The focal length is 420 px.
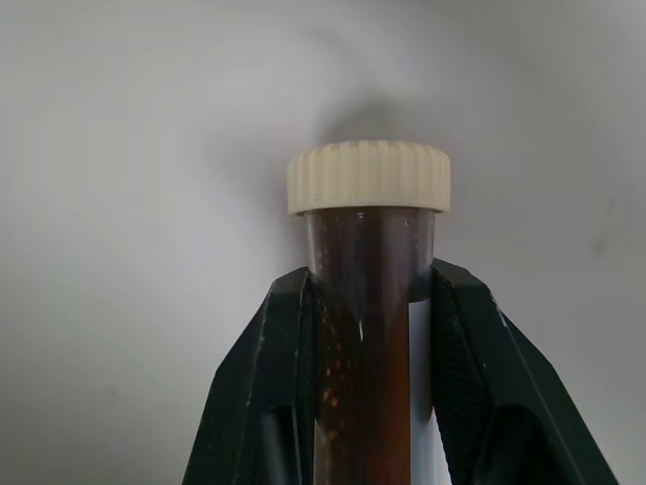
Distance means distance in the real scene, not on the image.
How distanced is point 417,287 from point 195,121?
0.067 metres

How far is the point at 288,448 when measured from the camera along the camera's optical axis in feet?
0.205

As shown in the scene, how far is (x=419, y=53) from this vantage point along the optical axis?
10.2cm

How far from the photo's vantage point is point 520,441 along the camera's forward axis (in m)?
0.059

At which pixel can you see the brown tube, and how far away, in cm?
[367, 336], 7.6 cm

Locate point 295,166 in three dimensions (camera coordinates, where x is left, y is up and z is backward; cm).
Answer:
(0.6, 1.5, -8.4)

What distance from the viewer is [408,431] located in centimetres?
7.7

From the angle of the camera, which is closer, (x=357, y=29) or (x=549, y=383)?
(x=549, y=383)

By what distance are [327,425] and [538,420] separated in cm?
3.7

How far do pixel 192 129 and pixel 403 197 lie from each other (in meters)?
0.058

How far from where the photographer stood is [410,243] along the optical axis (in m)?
0.077

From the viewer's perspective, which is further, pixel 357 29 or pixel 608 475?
pixel 357 29

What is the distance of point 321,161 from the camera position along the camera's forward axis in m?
0.077

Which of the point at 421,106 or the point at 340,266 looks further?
the point at 421,106

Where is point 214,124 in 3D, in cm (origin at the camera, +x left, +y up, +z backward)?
(2.7, 2.9, -10.3)

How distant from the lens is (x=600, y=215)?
4.03 inches

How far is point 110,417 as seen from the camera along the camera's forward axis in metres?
0.098

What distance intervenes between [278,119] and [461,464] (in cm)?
8.3
